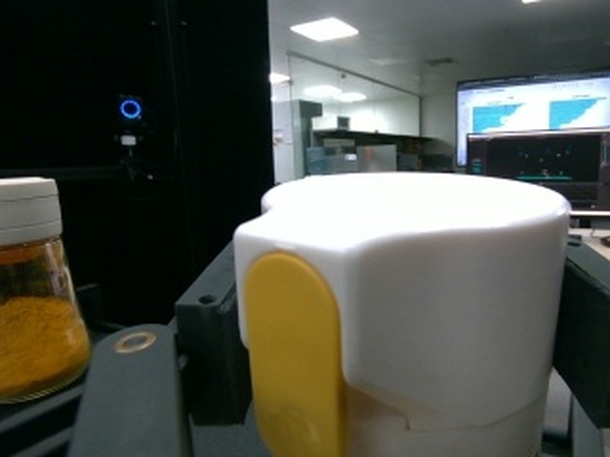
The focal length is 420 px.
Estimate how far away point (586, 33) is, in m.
4.385
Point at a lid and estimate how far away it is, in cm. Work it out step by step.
Position in the image: (8, 214)
Endpoints: (7, 180), (11, 243)
Size in the image = √((11 − 7)² + (243 − 180)²) = 63 px
Real size ≈ 3.6 cm
Distance from the camera = focal length × real size ÷ size in the image = 420 × 3.6 ÷ 63 = 24.0 cm
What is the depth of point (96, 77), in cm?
119.5
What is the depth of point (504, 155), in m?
1.804
